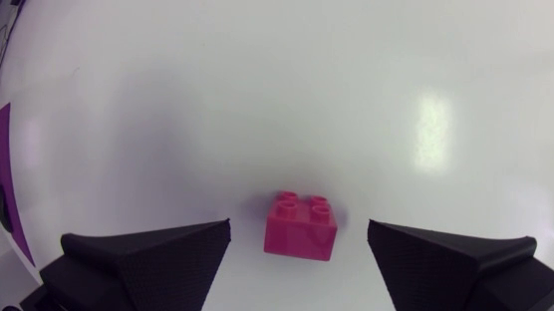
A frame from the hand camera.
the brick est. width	0.03 m.
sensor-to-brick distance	0.09 m.
